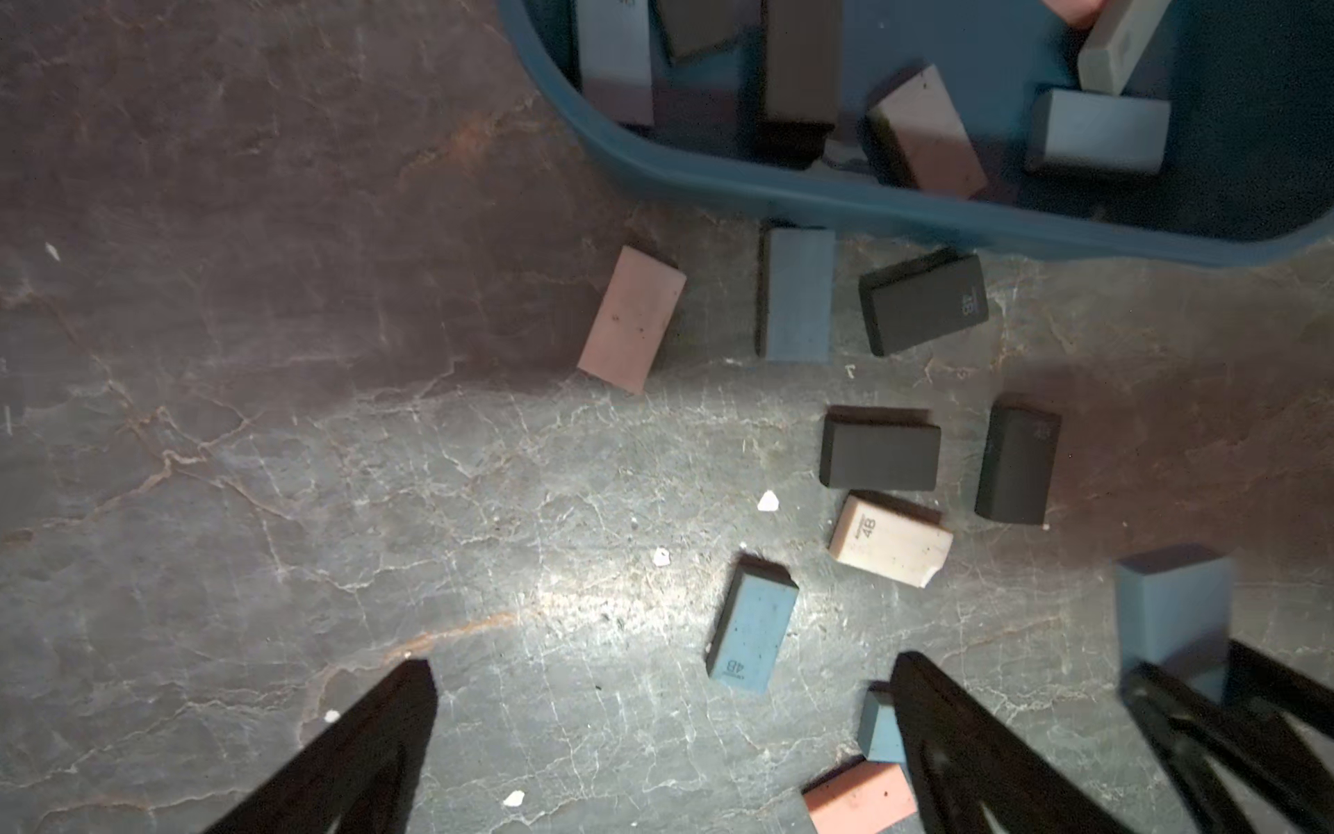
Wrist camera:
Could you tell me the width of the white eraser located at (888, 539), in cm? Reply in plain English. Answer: The physical width of the white eraser located at (888, 539) comes out to 2.5 cm.
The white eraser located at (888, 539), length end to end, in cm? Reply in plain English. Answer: The maximum extent of the white eraser located at (888, 539) is roughly 4.7 cm.
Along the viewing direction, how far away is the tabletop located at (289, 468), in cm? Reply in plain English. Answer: The distance from the camera to the tabletop located at (289, 468) is 17.3 cm.
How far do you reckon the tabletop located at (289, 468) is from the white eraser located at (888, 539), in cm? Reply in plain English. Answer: The segment joining the tabletop located at (289, 468) and the white eraser located at (888, 539) has a length of 23.1 cm.
